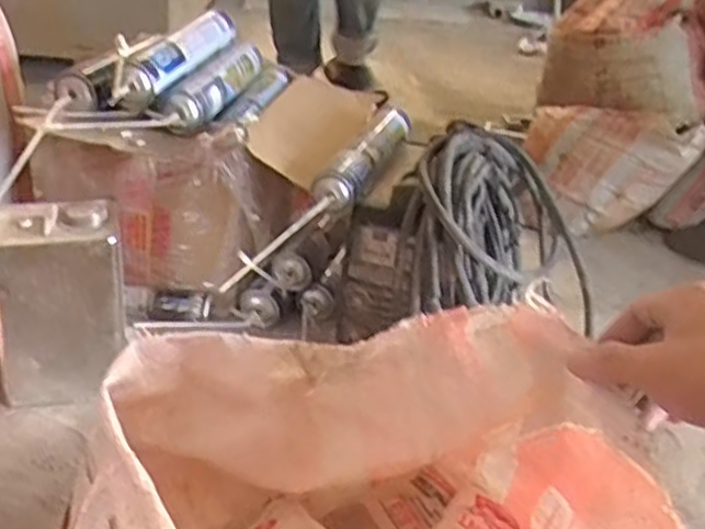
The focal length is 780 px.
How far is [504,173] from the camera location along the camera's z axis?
1.216 meters

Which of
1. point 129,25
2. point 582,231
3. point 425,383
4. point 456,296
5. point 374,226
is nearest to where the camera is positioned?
point 425,383

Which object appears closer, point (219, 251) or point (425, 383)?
point (425, 383)

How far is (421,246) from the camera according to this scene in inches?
39.31

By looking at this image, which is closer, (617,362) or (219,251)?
(617,362)

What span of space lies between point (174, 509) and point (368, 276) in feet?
1.850

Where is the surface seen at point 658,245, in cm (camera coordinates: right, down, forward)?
(60.6, -3.8, 157.1)

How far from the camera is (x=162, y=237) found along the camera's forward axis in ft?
3.804

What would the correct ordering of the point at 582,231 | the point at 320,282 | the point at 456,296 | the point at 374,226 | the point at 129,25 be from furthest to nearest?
the point at 129,25 → the point at 582,231 → the point at 320,282 → the point at 374,226 → the point at 456,296

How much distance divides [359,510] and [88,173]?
73.5 cm

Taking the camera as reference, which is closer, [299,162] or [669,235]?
[299,162]

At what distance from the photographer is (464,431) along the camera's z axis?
527 mm

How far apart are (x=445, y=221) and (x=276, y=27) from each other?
1.286 meters

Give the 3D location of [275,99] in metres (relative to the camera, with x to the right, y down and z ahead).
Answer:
(-0.125, -0.267, 1.257)

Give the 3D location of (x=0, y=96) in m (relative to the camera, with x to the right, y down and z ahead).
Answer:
(-0.534, -0.255, 1.157)

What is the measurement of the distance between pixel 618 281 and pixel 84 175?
93.9cm

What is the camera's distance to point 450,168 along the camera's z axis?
1036mm

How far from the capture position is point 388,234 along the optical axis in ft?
3.511

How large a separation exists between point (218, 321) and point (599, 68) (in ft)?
2.949

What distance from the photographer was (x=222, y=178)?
1109 mm

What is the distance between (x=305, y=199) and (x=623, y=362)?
0.716 meters

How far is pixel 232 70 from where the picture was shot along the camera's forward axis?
119.4 cm

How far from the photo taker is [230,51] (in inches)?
48.73
